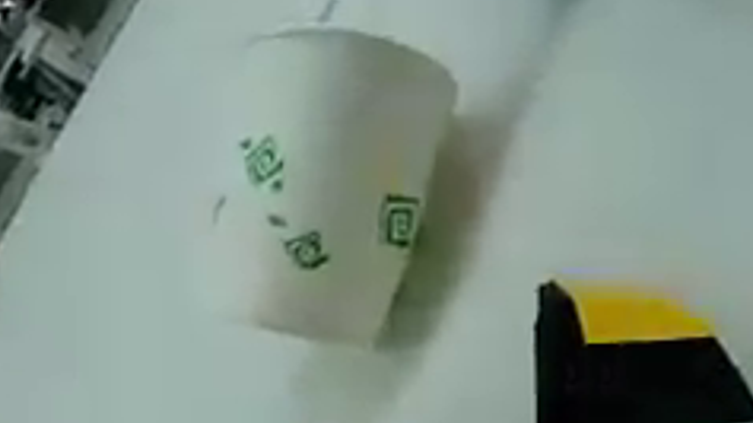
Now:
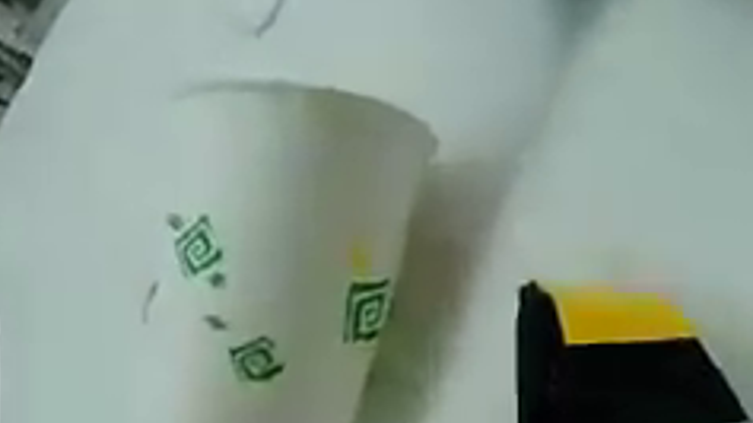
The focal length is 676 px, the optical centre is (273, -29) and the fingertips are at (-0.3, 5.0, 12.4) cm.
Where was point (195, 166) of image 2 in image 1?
[260, 98]
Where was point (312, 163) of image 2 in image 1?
[356, 94]
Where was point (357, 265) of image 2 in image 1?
[391, 182]
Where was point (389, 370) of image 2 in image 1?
[416, 290]
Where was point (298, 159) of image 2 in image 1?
[345, 90]
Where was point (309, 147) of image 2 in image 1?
[353, 81]
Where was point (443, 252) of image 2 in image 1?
[463, 178]
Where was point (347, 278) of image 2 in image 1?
[383, 190]
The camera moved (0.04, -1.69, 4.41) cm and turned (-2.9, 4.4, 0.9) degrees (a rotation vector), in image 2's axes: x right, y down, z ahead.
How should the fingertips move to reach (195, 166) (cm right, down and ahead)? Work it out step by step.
Same point in image 1: (260, 98)
Lens distortion: small
With the camera's turn undone = (260, 98) rotated by (2.9, -4.4, -0.9) degrees = (210, 64)
Shift in y = 64 - 166 = -102 px
Pixels from centre = 64 - (-29) = 93 px
Depth = (focal length * move down - pixels from centre * move ahead) / shift = (676 * (-1.69) - 93 * 4.41) / (-102) = (-1142.44 - 410.13) / (-102) = -1552.57 / (-102) = 15.2 cm
Right of the camera = (x - centre x) * depth / focal length = (195 - 273) * 15.2 / 676 = -1.8 cm
Down from the camera = (y - centre y) * depth / focal length = (166 - (-29)) * 15.2 / 676 = 4.4 cm
From the fingertips = (right, down, depth) - fingertips = (-1.8, 4.4, 15.2) - (-0.3, 5.0, 12.4) = (-1.5, -0.6, 2.8) cm
Would closing now pinch that exact spot? no
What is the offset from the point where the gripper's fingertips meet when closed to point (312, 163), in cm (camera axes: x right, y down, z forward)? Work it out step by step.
Same point in image 1: (356, 94)
Lens distortion: small
With the camera's turn undone = (356, 94) rotated by (2.9, -4.4, -0.9) degrees = (305, 57)
Shift in y = 57 - 163 = -106 px
Pixels from centre = 57 - (-29) = 86 px
Depth = (focal length * move down - pixels from centre * move ahead) / shift = (676 * (-1.69) - 86 * 4.41) / (-106) = (-1142.44 - 379.26) / (-106) = -1521.7 / (-106) = 14.4 cm
Right of the camera ≈ 0.9 cm
Down from the camera ≈ 4.2 cm
From the fingertips = (right, down, depth) - fingertips = (0.9, 4.2, 14.4) - (-0.3, 5.0, 12.4) = (1.2, -0.8, 2.0) cm
Would closing now pinch that exact spot? no
